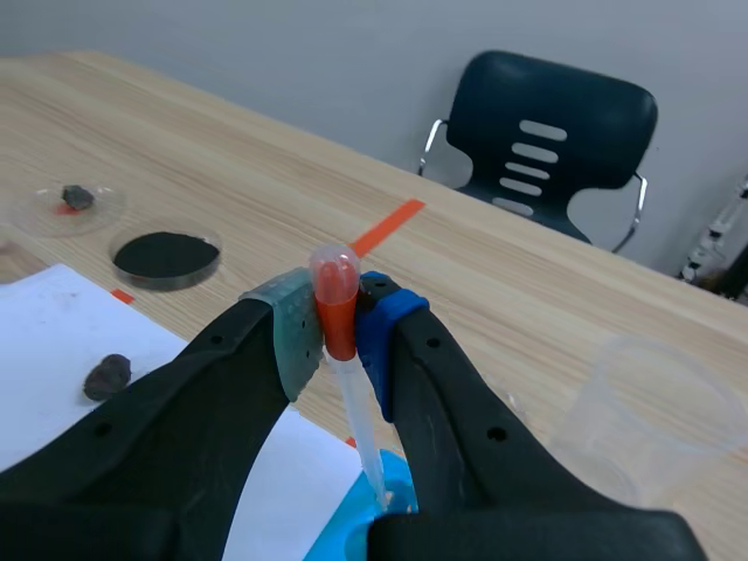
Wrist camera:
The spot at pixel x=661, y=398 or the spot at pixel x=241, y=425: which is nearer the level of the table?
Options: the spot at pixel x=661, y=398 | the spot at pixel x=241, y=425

the spot at pixel x=661, y=398

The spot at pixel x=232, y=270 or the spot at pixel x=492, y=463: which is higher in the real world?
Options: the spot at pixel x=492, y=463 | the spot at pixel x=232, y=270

the spot at pixel x=492, y=463

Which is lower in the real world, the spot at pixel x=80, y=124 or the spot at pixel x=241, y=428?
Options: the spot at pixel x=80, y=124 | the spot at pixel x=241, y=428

the spot at pixel x=80, y=124

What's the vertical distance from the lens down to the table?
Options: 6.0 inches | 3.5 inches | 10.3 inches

10.3 inches

